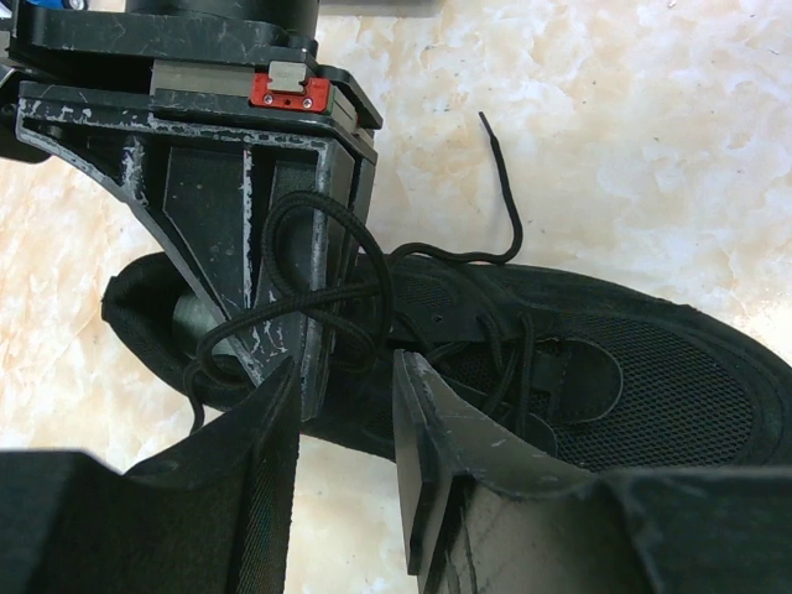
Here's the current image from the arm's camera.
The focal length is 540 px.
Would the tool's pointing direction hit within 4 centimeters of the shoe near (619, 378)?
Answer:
no
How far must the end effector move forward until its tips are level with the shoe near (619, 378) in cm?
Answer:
1 centimeter more.
